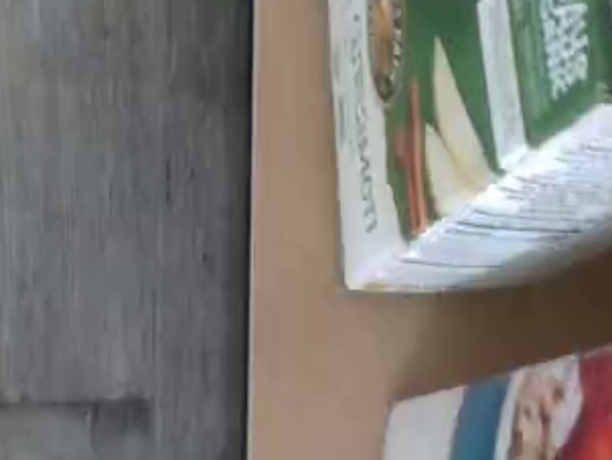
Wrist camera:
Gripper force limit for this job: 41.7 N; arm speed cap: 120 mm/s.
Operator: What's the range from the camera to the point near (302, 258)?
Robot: 40.0 centimeters
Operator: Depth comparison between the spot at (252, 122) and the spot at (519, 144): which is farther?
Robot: The spot at (252, 122)
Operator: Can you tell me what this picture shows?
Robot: Two printed packages, one of them green and white, sit on a tan surface beside a grey wood-look surface.
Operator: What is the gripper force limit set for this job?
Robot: The gripper force limit is 41.7 N.
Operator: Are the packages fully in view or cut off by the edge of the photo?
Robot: Cut off by the edge
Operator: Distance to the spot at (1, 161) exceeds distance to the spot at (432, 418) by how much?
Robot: 13.4 centimeters
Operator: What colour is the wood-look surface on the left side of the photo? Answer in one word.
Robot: Grey
